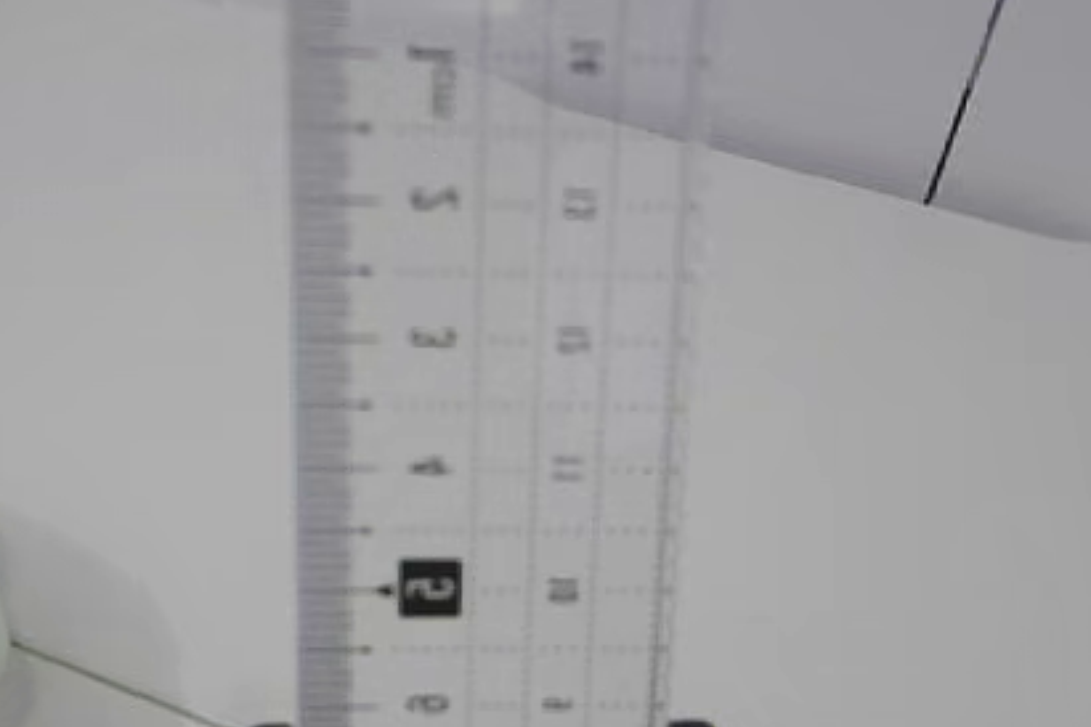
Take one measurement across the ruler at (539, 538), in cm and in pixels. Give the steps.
Actual span ≈ 3.1 cm
Edge pixels: (301, 538), (675, 538)
Apparent span = 675 - 301 = 374 px
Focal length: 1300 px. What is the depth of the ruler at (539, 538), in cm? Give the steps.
Distance = focal length * actual span / apparent span = 1300 * 3.1 / 374 = 10.8 cm
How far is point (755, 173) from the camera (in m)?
0.782
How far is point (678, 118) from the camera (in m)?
0.102
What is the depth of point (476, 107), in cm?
9.9
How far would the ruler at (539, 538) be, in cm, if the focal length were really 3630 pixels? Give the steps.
Distance = focal length * actual span / apparent span = 3630 * 3.1 / 374 = 30.1 cm
